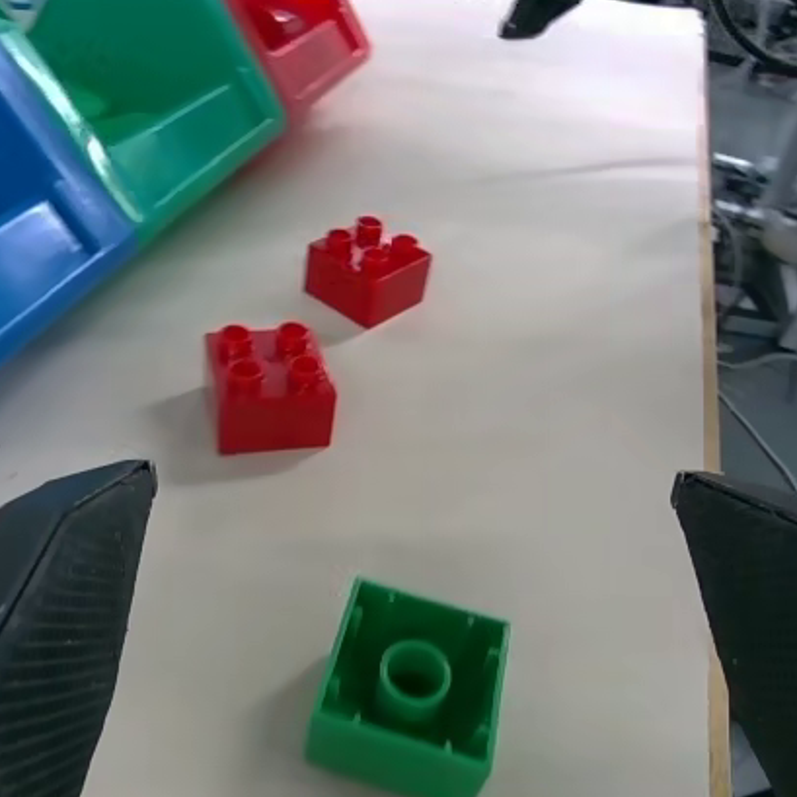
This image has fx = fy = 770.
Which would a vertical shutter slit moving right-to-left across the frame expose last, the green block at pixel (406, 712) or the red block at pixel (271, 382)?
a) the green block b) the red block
b) the red block
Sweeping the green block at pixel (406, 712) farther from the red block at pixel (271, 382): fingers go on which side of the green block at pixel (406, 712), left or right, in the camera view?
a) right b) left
b) left
